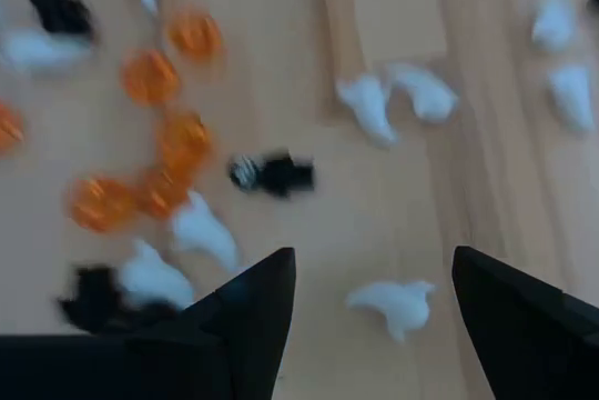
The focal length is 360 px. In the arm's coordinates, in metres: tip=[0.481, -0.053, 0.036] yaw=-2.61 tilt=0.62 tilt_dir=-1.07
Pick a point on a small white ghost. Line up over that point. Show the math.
Small white ghost: at (396, 299)
Going straight down, the gripper lands at: (361, 272)
Error right in the picture ≈ 0.014 m
Error up in the picture ≈ -0.010 m
Picture right, in the arm's axes = (cos(yaw), sin(yaw)) = (cos(-2.61), sin(-2.61)) = (-0.862, -0.507)
Picture up, in the arm's axes = (-sin(yaw), cos(yaw)) = (0.507, -0.862)
Move = error right × picture right + error up × picture up = 0.014 × (-0.862, -0.507) + (-0.010) × (0.507, -0.862) = (-0.017, 0.002) m
New position = tip + move = (0.481, -0.053) + (-0.017, 0.002) = (0.464, -0.051) m
Length of the move = √((-0.017)² + 0.002²) = 0.017 m
Lined up before the move (within 0.02 m)? 0.017 < 0.02, so yes
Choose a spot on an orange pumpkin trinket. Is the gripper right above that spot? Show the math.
Orange pumpkin trinket: at (1, 122)
Going straight down, the gripper lands at: (361, 272)
Error right in the picture ≈ -0.157 m
Error up in the picture ≈ 0.062 m
Picture right, in the arm's axes = (cos(yaw), sin(yaw)) = (cos(-2.61), sin(-2.61)) = (-0.862, -0.507)
Picture up, in the arm's axes = (-sin(yaw), cos(yaw)) = (0.507, -0.862)
Move = error right × picture right + error up × picture up = -0.157 × (-0.862, -0.507) + 0.062 × (0.507, -0.862) = (0.167, 0.026) m
New position = tip + move = (0.481, -0.053) + (0.167, 0.026) = (0.648, -0.027) m
Length of the move = √(0.167² + 0.026²) = 0.169 m
Lined up (within 0.02 m)? 0.169 ≥ 0.02, so no
